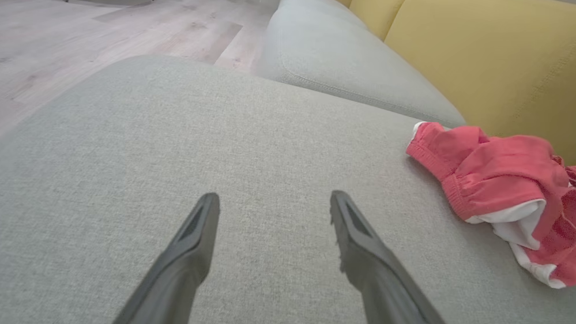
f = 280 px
Depth of the point at (55, 60) from the viewer? Report lengths in metres. Answer: 1.048
Depth of the point at (234, 240) from the viewer? Report lengths in metres. Answer: 0.200
Depth of the garment at (509, 175) from the viewer? Report lengths in metres. Answer: 0.246
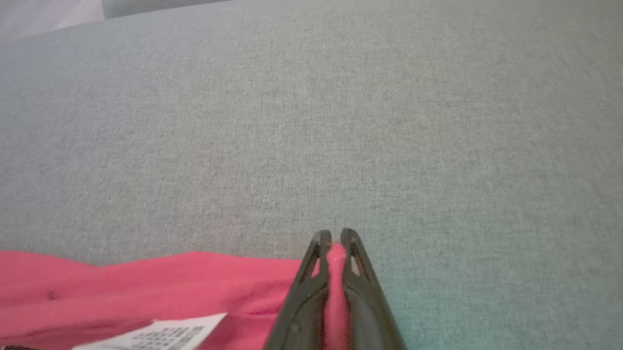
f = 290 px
Depth of the point at (439, 39) from the viewer? Report lengths in metres. Answer: 0.254
Depth of the point at (150, 83) from the viewer? Report lengths in metres. Answer: 0.273
Depth of the point at (325, 144) from the viewer? Report lengths in metres. Answer: 0.203
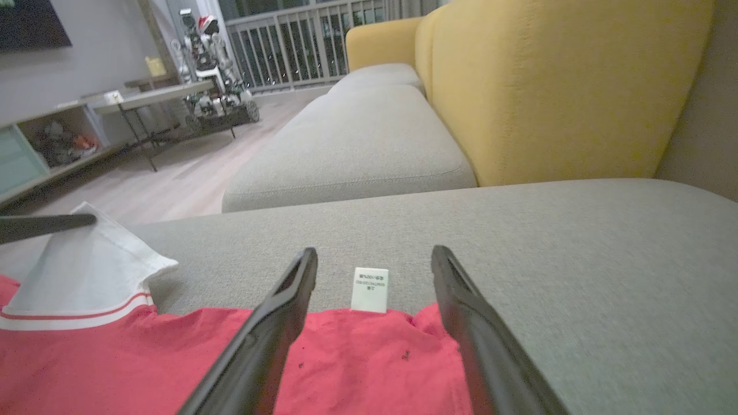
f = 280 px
Depth of the yellow backrest at (548, 86) from the viewer? Report lengths in metres. Answer: 0.437
Depth of the point at (85, 217) from the viewer? Report lengths in metres. Answer: 0.276
Depth of the point at (255, 45) from the viewer? Report lengths in metres. Answer: 3.602
